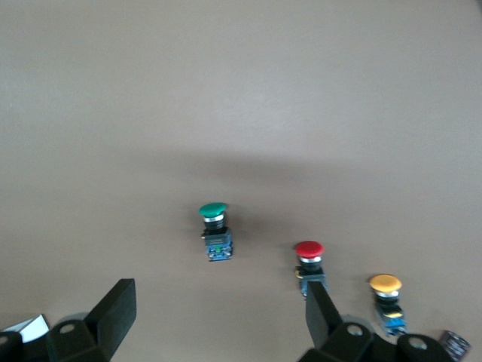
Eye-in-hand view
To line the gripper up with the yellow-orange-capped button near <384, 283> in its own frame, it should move 21 cm right and 11 cm down.
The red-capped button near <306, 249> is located 27 cm from the end effector's fingertips.
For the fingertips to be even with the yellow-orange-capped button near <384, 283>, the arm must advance 23 cm.
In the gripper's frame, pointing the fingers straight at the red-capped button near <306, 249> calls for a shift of 10 cm right and 6 cm down.
